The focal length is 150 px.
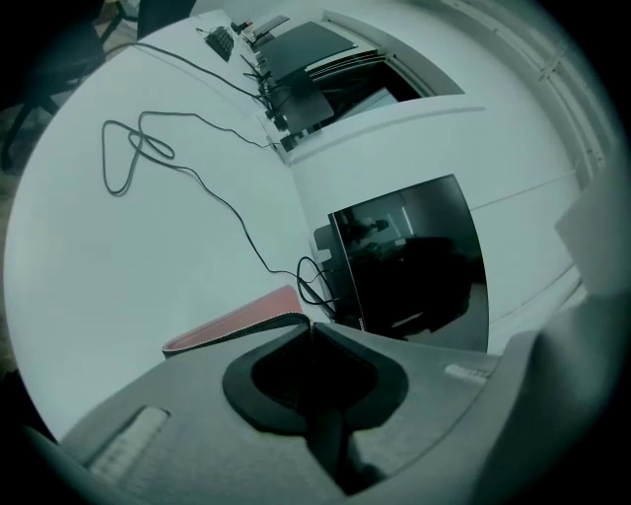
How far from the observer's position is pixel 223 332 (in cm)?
14.4

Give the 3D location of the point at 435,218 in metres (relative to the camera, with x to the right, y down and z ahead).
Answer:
(0.303, -0.080, 0.306)

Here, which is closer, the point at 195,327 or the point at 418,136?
the point at 195,327

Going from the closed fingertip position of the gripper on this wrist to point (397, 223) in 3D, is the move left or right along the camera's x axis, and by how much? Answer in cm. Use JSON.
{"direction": "right", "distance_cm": 20.3}

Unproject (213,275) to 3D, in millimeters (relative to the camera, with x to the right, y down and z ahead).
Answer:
(-121, 30, 160)

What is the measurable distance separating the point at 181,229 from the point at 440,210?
1.642 ft

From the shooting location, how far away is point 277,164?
45.4 centimetres

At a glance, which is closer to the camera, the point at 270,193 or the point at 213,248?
the point at 213,248

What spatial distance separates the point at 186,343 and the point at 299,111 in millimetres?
849

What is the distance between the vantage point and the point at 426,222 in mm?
314

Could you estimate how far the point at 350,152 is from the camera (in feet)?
1.878

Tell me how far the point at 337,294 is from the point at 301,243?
211 mm

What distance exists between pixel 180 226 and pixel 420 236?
45.3 cm

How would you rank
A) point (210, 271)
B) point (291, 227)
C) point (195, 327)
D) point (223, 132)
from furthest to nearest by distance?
point (291, 227) → point (223, 132) → point (210, 271) → point (195, 327)

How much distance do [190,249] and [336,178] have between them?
1.956 feet

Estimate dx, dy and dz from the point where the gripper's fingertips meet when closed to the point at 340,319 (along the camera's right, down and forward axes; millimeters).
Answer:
(83, 175, 356)

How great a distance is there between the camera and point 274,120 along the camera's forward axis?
445mm

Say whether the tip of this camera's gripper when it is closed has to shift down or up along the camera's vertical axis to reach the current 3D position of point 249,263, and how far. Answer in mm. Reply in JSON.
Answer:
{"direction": "up", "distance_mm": 33}

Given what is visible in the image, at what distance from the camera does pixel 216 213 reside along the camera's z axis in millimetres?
188

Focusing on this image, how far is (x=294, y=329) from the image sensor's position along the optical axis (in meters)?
0.094

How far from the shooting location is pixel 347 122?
1.804 feet

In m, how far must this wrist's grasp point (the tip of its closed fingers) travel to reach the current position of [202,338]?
0.128

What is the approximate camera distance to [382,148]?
532mm

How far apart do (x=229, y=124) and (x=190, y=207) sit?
0.259 m

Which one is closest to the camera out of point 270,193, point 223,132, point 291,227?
point 223,132

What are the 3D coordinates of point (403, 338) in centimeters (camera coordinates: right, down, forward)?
(24.0, 23.4, 32.6)

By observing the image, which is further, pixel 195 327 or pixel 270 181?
pixel 270 181
